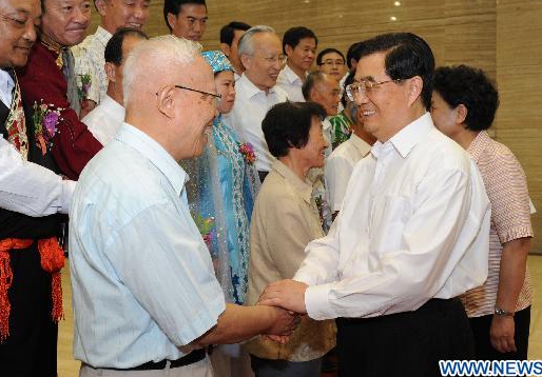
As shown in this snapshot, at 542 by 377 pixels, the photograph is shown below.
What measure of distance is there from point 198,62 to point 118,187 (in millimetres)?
407

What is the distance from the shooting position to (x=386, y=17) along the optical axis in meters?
8.20

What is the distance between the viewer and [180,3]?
4.31 meters

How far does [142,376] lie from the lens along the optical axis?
1.59 meters

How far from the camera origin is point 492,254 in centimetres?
259

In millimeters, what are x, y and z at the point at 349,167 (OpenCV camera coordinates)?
(459, -120, 3753)

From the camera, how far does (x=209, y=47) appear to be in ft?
31.0

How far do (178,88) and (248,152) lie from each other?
1687 mm

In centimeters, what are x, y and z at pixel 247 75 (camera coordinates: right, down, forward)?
(-16, -74, 422)

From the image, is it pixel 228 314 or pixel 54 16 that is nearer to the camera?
pixel 228 314

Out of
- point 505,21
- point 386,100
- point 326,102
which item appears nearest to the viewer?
point 386,100

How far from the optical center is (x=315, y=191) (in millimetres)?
4163

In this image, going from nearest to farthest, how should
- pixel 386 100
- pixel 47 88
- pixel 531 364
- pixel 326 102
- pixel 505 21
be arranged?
1. pixel 386 100
2. pixel 47 88
3. pixel 531 364
4. pixel 326 102
5. pixel 505 21

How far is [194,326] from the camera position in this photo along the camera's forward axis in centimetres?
149

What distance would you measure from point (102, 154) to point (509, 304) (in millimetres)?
1711

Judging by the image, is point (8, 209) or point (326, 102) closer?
point (8, 209)

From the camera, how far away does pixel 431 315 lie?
6.23ft

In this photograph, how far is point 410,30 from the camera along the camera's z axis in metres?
7.97

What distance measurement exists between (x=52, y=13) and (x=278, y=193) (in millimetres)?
1198

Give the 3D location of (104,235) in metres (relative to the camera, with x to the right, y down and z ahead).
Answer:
(-0.38, 0.11, 1.49)

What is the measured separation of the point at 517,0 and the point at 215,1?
419cm

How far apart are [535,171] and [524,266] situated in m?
5.13

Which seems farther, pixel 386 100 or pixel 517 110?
pixel 517 110
